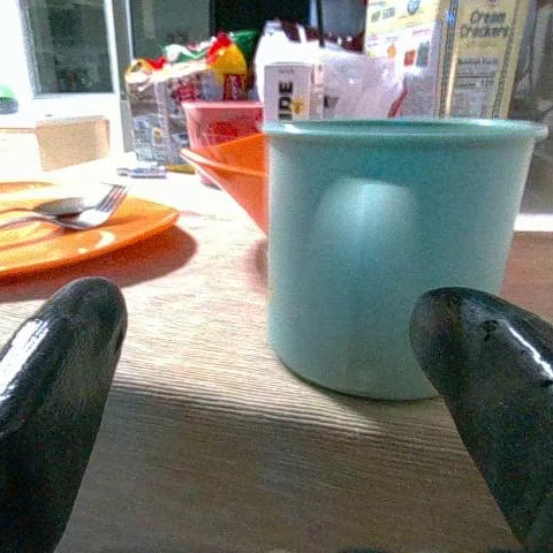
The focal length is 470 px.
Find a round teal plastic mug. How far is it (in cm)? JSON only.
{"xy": [401, 247], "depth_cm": 11.3}
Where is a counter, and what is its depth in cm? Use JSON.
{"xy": [216, 462], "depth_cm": 14.5}
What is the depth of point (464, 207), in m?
0.11
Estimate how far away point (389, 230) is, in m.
0.11
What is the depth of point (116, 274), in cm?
23.6
